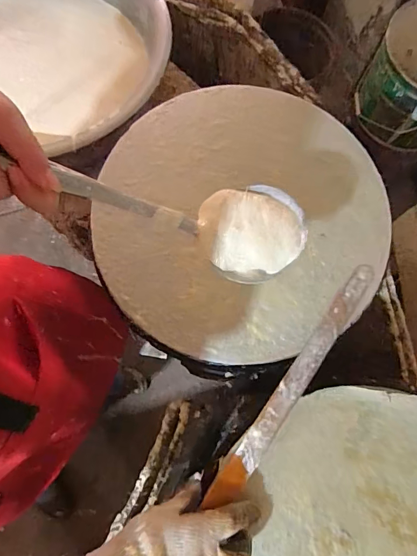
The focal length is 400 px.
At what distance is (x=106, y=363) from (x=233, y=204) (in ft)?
1.713

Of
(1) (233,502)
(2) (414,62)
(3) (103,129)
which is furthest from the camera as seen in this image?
(2) (414,62)

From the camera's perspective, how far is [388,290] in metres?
0.695

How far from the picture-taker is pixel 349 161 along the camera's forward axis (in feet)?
1.769

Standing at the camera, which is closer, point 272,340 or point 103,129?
point 272,340

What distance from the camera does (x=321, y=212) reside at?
522 mm

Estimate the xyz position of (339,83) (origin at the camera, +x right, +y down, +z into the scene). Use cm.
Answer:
(51.6, -75.7, 159.0)

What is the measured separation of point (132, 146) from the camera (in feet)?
1.819

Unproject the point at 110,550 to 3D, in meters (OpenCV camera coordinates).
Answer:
(-0.089, 0.249, 0.357)

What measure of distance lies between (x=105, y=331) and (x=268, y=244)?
1.604 ft

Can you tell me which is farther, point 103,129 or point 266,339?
point 103,129

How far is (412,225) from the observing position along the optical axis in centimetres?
121.6

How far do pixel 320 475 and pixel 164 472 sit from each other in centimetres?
20.7

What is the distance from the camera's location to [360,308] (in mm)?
496

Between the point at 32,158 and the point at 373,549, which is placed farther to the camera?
the point at 373,549

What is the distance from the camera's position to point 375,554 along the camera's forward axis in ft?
1.361

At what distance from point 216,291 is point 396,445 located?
275 millimetres

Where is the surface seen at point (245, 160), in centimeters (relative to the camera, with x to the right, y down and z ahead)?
(5.1, -15.5, 54.1)

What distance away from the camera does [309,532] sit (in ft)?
1.373

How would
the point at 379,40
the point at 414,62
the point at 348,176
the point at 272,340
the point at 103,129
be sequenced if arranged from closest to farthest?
the point at 272,340 → the point at 348,176 → the point at 103,129 → the point at 414,62 → the point at 379,40

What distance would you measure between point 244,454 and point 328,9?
1667 mm

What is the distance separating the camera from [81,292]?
71.5 cm

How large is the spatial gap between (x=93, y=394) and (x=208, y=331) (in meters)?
0.367
